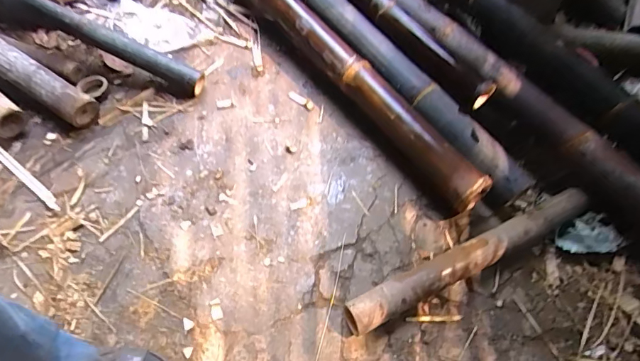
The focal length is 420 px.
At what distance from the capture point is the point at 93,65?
1314 millimetres

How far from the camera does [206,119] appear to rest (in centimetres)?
118.2

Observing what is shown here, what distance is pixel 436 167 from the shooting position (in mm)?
972

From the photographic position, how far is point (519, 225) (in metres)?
0.958

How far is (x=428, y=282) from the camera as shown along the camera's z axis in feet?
2.859

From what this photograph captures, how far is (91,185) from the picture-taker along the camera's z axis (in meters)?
1.054

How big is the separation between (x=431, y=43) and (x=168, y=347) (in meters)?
0.975

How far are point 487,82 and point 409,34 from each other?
0.260 m

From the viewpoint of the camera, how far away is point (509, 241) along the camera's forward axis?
3.063 ft

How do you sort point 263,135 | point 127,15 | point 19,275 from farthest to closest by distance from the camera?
1. point 127,15
2. point 263,135
3. point 19,275

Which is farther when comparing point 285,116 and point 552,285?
point 285,116

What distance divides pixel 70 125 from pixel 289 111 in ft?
1.944

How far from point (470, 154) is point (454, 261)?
0.261m

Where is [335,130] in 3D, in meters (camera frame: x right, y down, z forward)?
(0.042, -0.137, 1.151)

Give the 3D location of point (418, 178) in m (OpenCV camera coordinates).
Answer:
(0.244, -0.004, 1.043)

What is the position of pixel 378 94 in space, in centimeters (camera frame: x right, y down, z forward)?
(14.6, -21.5, 104.9)

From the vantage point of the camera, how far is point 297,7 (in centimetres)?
119.3

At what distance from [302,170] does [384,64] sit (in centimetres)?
37.5

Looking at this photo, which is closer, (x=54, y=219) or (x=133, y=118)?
(x=54, y=219)

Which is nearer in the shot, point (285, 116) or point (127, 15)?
point (285, 116)

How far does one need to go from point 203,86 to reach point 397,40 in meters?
0.568

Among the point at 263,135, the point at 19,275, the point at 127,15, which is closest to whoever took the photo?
the point at 19,275

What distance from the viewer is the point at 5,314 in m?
0.556
